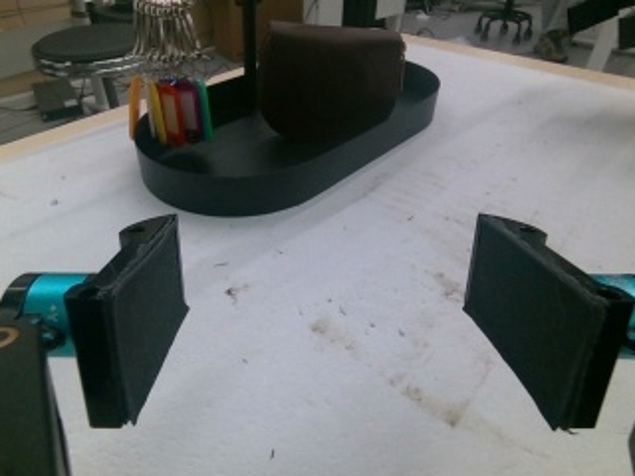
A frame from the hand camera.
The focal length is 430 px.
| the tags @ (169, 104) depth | 0.300 metres |
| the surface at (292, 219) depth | 0.277 metres |
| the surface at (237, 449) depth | 0.161 metres |
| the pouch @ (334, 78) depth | 0.320 metres |
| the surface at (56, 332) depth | 0.074 metres |
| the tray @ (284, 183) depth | 0.272 metres |
